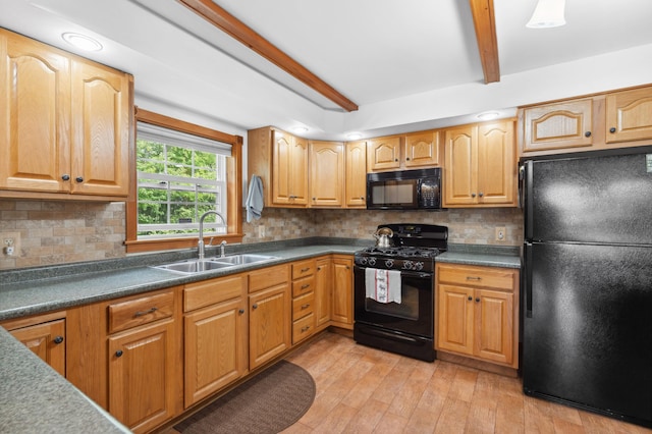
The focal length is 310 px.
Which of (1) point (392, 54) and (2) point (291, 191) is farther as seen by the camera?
(2) point (291, 191)

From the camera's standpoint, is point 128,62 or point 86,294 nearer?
point 86,294

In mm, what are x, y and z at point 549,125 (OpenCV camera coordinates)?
(1695, -691, 2381)

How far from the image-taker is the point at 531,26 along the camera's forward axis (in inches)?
59.7

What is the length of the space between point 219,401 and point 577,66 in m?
3.52

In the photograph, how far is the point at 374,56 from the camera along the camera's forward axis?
7.47ft

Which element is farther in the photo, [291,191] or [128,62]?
[291,191]

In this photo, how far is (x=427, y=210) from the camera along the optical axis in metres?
3.36

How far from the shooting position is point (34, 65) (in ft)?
5.02

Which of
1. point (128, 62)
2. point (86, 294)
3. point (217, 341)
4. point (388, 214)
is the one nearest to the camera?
point (86, 294)

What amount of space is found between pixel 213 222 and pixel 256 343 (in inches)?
47.9

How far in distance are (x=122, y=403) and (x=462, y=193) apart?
2911mm

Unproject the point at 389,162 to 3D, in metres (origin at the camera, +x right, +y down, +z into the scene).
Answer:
(0.67, -0.57, 3.30)

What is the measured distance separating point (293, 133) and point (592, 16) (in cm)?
241

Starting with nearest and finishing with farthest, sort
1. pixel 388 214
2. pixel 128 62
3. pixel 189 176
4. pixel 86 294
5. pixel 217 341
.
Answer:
1. pixel 86 294
2. pixel 128 62
3. pixel 217 341
4. pixel 189 176
5. pixel 388 214

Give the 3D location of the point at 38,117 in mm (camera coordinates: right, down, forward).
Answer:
(-1414, -488, 1543)

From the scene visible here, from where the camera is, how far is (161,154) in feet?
8.55

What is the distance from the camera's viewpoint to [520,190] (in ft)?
8.52

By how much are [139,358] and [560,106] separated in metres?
3.25

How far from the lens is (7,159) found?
4.78 feet

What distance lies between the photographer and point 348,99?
121 inches

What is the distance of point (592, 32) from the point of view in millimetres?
1972

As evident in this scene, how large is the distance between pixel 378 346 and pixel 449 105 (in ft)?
7.57
